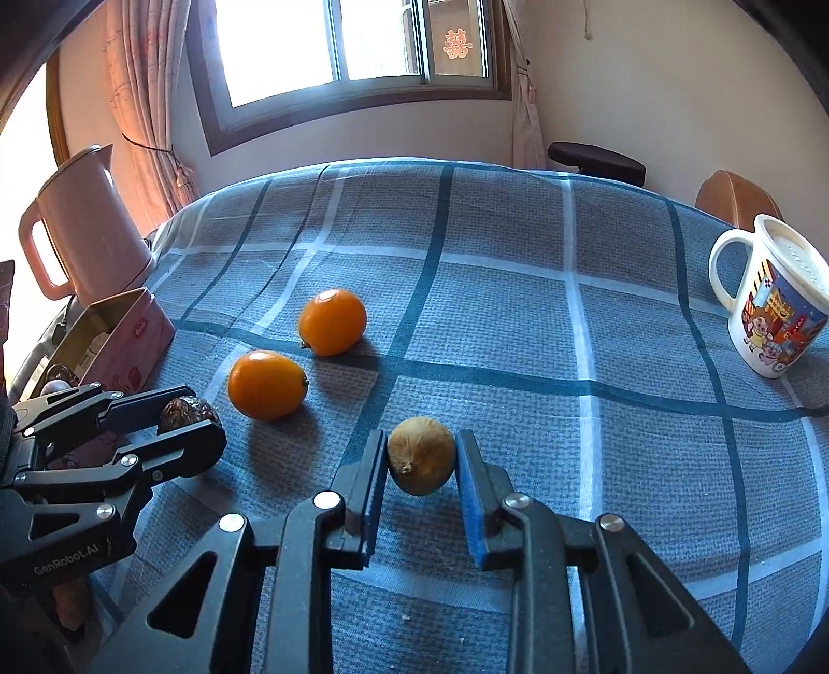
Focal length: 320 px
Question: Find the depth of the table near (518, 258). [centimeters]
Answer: approximately 22 cm

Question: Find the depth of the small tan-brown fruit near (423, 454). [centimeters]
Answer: approximately 10 cm

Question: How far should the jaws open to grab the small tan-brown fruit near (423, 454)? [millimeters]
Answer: approximately 24 mm

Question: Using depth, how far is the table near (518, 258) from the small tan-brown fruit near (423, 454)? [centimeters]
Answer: approximately 18 cm

